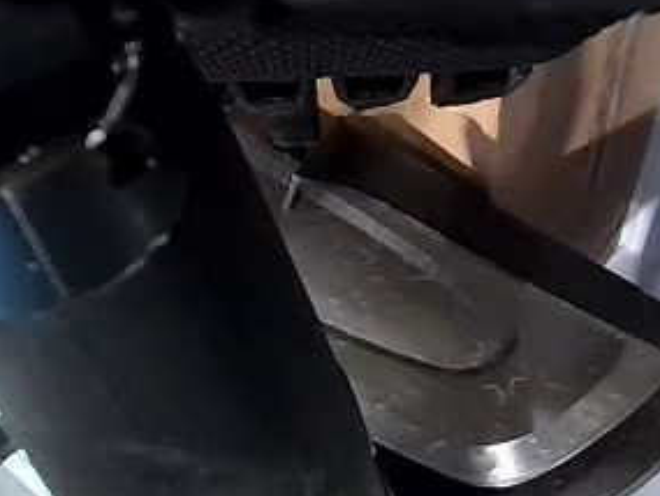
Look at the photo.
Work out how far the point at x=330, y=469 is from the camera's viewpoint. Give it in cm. About 7.7cm
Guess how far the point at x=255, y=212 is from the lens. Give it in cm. About 7.1cm
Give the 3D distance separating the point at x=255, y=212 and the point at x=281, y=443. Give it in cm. About 2.4cm
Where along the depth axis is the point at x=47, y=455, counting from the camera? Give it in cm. About 6.6cm
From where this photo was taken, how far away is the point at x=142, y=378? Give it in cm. About 6.4cm
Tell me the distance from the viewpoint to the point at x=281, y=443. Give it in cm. About 7.2cm
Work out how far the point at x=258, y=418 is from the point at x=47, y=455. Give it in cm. About 2.1cm
